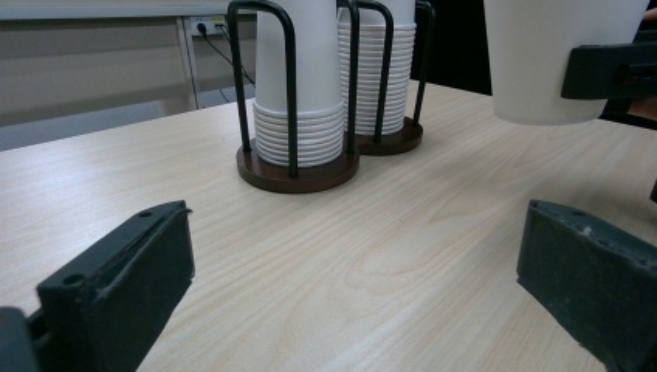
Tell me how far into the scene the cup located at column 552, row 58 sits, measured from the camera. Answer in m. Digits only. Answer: 0.162
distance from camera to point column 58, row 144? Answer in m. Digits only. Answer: 0.326
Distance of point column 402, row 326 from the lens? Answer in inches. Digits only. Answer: 6.1
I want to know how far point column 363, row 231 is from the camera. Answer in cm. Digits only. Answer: 21.8
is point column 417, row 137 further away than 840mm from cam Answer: No.
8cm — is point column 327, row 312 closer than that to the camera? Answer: No.
